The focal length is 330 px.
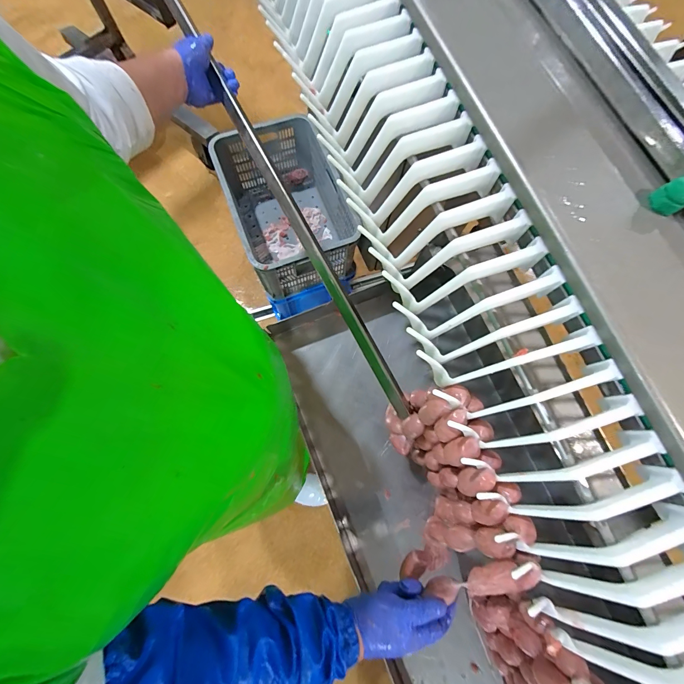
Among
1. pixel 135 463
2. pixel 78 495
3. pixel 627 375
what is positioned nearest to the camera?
pixel 78 495

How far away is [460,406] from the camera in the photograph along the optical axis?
1.378ft

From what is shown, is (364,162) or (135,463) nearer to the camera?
(135,463)

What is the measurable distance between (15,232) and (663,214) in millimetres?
573

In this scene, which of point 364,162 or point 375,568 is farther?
point 375,568

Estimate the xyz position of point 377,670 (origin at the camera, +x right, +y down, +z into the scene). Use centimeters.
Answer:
(12.1, 110.5, 111.2)

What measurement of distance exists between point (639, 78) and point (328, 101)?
1.321 feet

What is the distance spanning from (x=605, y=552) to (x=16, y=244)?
1.727 feet

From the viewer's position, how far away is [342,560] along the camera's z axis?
1165 millimetres

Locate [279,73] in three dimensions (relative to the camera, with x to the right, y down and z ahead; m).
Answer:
(-0.329, -1.423, 1.750)

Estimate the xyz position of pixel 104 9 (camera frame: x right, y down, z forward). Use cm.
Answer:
(-92.0, -128.6, 128.0)

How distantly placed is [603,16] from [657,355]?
42.4 cm

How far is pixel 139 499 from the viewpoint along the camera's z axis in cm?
20.0

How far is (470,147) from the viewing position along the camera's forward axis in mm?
414

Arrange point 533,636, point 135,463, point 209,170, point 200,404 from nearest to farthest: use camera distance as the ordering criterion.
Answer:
point 135,463, point 200,404, point 533,636, point 209,170

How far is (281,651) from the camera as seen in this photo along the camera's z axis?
332 millimetres

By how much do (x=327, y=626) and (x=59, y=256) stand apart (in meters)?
0.428

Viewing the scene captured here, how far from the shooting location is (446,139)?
43.4cm

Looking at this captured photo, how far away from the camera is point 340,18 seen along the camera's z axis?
1.539 ft

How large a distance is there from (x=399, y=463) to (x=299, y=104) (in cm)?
189.1

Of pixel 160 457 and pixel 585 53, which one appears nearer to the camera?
pixel 160 457

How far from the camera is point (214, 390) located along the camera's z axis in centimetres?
28.6

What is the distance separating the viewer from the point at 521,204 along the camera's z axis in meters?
0.395
